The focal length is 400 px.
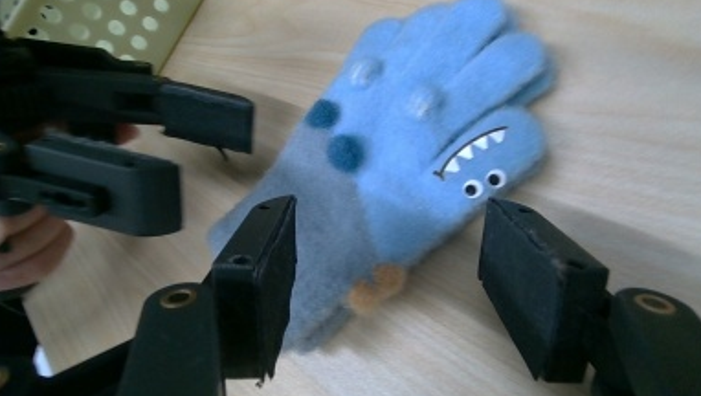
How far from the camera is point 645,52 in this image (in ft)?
0.381

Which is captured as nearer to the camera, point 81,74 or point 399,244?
point 399,244

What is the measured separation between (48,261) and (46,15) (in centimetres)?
14.8

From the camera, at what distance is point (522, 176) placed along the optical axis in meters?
0.121

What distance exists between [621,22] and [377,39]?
0.083 meters

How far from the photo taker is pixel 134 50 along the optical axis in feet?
0.876

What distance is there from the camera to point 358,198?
13.9 cm

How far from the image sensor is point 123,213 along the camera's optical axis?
4.30 inches

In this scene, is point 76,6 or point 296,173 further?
point 76,6

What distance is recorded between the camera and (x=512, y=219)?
83 mm

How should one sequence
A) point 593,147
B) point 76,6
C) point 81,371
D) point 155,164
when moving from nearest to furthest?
1. point 81,371
2. point 155,164
3. point 593,147
4. point 76,6

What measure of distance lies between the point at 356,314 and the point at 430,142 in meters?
0.064

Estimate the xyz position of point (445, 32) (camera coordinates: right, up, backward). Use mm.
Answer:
(34, 60, -142)

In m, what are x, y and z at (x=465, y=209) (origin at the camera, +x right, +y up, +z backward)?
(0.035, -0.004, -0.122)

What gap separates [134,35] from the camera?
0.866 ft

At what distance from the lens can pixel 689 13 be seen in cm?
11.3

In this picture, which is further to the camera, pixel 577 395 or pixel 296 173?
pixel 296 173

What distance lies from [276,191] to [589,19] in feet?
0.393

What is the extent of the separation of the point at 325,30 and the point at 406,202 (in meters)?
0.114

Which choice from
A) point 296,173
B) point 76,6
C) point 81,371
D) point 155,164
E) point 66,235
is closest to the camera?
point 81,371

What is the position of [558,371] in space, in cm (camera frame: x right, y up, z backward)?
(3.8, -3.2, -7.2)

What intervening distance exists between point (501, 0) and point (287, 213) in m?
0.106

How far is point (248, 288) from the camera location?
0.068 metres
